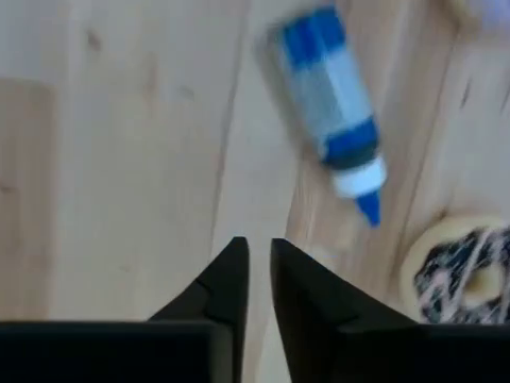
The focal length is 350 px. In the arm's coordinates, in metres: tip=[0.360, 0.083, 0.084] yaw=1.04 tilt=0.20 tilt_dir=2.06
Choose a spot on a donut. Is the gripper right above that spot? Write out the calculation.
Donut: at (472, 271)
Where the gripper would land: (228, 194)
Error right in the picture ≈ 0.141 m
Error up in the picture ≈ -0.043 m
Picture right, in the arm's axes = (cos(yaw), sin(yaw)) = (cos(1.04), sin(1.04)) = (0.506, 0.862)
Picture up, in the arm's axes = (-sin(yaw), cos(yaw)) = (-0.862, 0.506)
Move = error right × picture right + error up × picture up = 0.141 × (0.506, 0.862) + (-0.043) × (-0.862, 0.506) = (0.108, 0.100) m
Target = tip + move = (0.360, 0.083) + (0.108, 0.100) = (0.468, 0.183) m
Length of the move = √(0.108² + 0.100²) = 0.147 m
Lined up (within 0.02 m)? 0.147 ≥ 0.02, so no
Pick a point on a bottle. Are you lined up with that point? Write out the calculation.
Bottle: at (318, 63)
Where the gripper would land: (228, 194)
Error right in the picture ≈ 0.038 m
Error up in the picture ≈ 0.069 m
Picture right, in the arm's axes = (cos(yaw), sin(yaw)) = (cos(1.04), sin(1.04)) = (0.506, 0.862)
Picture up, in the arm's axes = (-sin(yaw), cos(yaw)) = (-0.862, 0.506)
Move = error right × picture right + error up × picture up = 0.038 × (0.506, 0.862) + 0.069 × (-0.862, 0.506) = (-0.040, 0.068) m
Target = tip + move = (0.360, 0.083) + (-0.040, 0.068) = (0.320, 0.151) m
Length of the move = √((-0.040)² + 0.068²) = 0.079 m
Lined up (within 0.02 m)? 0.079 ≥ 0.02, so no
